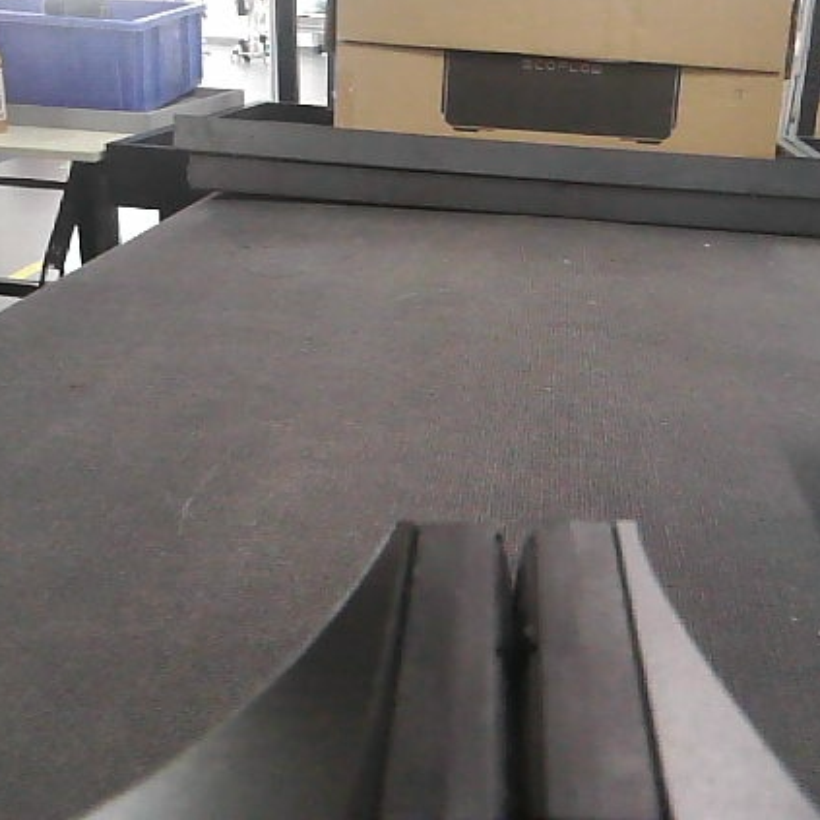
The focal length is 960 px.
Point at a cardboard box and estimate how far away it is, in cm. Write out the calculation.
Position in the image: (563, 28)
Endpoints: (334, 17), (790, 50)
Span in the image = sqrt((790 - 334)**2 + (50 - 17)**2) = 457 px
Actual span ~ 47.3 cm
Distance = focal length * actual span / span in the image = 960 * 47.3 / 457 = 99.4 cm
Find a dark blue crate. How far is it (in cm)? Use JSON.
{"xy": [76, 57], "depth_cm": 152.9}
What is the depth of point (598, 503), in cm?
46.1
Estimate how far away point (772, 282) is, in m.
0.837
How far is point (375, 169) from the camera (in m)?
0.998
